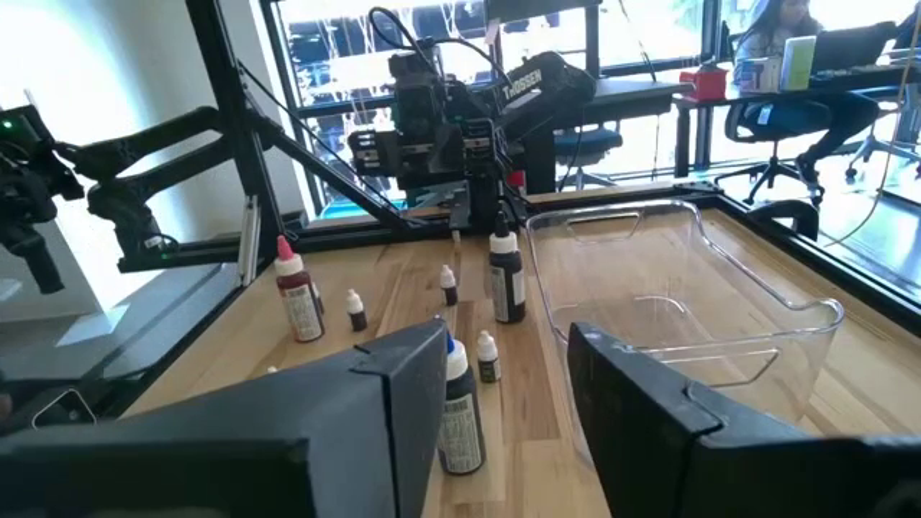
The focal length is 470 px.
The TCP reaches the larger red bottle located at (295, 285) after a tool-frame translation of 0.193 metres left, 0.142 metres down and 0.355 metres forward.
